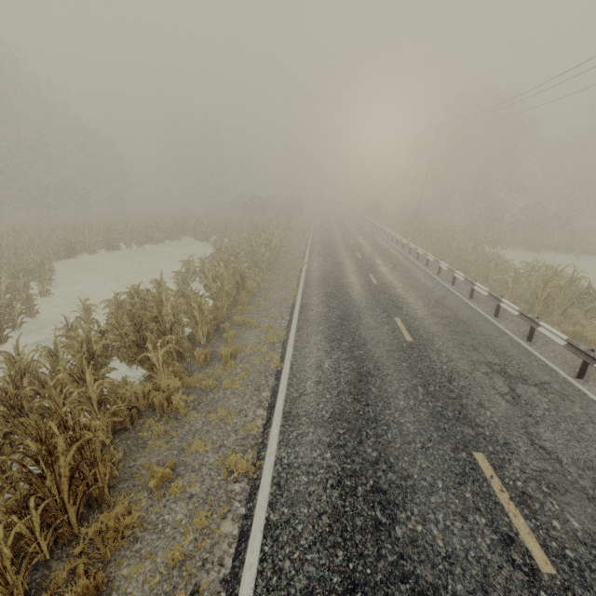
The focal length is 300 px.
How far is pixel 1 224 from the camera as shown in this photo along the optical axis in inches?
1221

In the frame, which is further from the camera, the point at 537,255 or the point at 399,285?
the point at 537,255

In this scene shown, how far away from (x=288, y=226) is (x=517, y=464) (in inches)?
1159

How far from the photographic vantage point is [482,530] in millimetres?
4055

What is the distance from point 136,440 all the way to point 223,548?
2.78 meters

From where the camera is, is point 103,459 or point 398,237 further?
point 398,237

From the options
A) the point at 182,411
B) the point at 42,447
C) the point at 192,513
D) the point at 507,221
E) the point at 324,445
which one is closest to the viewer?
the point at 42,447

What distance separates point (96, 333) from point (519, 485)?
360 inches

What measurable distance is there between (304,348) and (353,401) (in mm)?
2562

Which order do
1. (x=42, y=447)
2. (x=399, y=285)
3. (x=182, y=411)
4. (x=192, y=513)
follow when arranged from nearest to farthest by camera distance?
(x=42, y=447) < (x=192, y=513) < (x=182, y=411) < (x=399, y=285)

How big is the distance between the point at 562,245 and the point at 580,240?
2070 millimetres

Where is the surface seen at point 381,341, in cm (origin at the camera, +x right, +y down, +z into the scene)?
(253, 132, 906)

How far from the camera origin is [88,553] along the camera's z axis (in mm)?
3959

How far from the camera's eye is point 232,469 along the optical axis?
203 inches

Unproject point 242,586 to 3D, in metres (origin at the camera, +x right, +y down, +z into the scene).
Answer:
(-0.66, 3.43, 3.54)

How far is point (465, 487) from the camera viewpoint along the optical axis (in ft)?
15.2

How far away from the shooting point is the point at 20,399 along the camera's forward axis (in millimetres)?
4820

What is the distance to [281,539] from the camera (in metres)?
3.99

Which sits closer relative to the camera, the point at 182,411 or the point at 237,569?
the point at 237,569

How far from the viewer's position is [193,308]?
9000 mm

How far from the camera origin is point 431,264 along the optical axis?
65.5 ft

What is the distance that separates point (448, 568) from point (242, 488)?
9.81 feet
